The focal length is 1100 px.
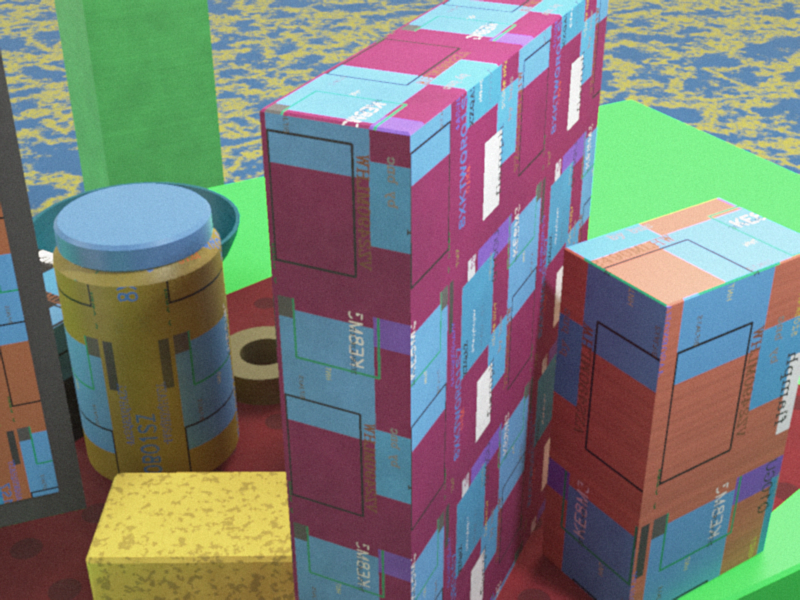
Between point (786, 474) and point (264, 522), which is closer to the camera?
point (264, 522)

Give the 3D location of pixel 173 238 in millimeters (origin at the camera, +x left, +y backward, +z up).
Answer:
(111, -541, 30)

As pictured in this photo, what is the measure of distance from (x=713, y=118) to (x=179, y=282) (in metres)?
2.519

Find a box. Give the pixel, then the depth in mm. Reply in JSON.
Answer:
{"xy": [671, 400], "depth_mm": 458}

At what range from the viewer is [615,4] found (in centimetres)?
384.9

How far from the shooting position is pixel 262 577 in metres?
0.505

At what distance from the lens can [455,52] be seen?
391 millimetres

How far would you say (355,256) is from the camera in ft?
1.150

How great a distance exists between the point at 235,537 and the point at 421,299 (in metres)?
0.208

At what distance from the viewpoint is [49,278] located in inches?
25.76

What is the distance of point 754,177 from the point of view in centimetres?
98.0

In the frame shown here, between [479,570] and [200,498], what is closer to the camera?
[479,570]

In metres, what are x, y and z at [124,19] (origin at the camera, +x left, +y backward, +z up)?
(0.450, -1.798, 0.459)

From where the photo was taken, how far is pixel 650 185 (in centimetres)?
96.6

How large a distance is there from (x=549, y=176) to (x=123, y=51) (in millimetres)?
1495

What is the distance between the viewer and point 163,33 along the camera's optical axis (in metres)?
1.839

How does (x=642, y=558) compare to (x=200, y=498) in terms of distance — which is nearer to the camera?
(x=642, y=558)

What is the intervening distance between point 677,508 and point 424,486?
154 mm
